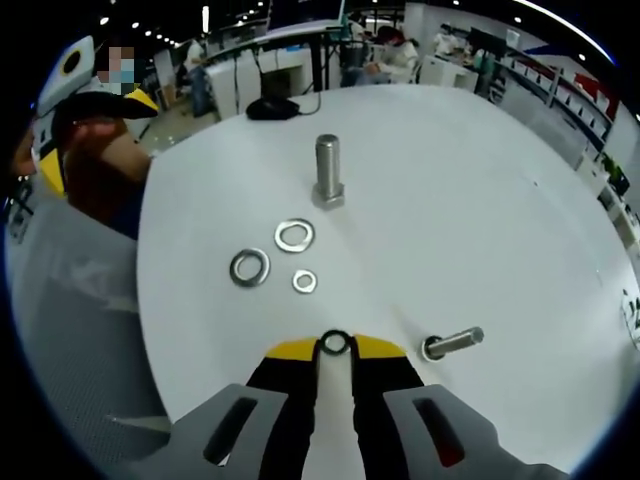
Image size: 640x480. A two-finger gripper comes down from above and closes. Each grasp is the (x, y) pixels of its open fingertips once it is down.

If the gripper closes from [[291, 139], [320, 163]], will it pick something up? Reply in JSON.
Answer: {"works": false, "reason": "finger_hits_object"}

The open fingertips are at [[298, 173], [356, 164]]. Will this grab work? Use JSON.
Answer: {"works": true}

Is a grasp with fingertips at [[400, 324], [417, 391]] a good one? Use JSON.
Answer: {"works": false, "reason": "misses"}

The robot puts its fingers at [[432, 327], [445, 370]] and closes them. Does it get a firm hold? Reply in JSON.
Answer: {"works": true}

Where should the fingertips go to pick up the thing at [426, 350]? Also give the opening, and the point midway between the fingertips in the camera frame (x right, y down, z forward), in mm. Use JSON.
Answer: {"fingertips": [[443, 320], [453, 368]], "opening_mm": 32, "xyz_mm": [72, 60, 102]}

